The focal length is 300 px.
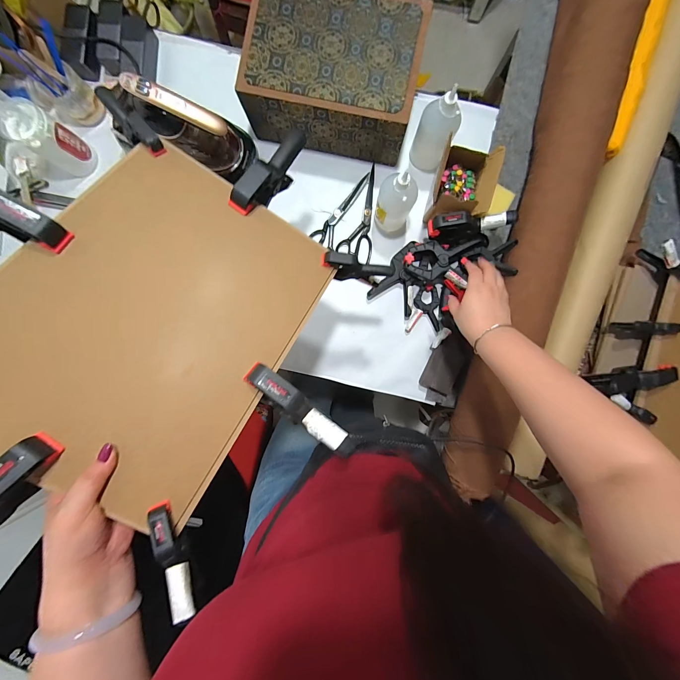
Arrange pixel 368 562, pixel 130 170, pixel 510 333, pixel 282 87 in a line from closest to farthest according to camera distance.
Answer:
pixel 368 562 → pixel 130 170 → pixel 510 333 → pixel 282 87

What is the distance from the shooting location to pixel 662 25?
1.988 feet

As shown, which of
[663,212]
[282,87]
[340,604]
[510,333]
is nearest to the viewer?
[340,604]

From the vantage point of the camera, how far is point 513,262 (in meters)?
0.625

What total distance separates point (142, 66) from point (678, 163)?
118.8 centimetres

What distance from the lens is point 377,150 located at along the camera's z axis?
2.150 feet

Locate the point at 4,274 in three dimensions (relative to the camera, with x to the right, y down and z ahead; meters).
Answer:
(-0.345, -0.067, 0.310)

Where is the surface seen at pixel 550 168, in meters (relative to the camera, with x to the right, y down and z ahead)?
(0.427, -0.348, 0.611)

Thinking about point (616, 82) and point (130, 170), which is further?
point (616, 82)

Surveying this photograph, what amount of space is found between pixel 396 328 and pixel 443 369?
143 mm

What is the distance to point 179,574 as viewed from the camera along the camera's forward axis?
1.002 ft

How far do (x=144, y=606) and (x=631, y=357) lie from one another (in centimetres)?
94.8

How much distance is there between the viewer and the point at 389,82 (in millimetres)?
554

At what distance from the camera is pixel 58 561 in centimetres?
27.9

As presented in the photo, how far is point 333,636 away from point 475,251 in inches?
26.38

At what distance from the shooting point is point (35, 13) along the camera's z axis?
0.602 m

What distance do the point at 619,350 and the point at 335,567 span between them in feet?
2.475

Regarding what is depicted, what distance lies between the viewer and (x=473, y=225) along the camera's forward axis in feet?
2.015

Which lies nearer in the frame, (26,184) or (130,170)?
(130,170)

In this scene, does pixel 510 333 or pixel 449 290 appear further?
pixel 449 290

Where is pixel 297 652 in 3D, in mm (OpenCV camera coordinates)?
(-27, 198, 191)

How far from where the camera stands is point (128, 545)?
0.328m

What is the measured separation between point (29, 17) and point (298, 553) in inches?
42.06
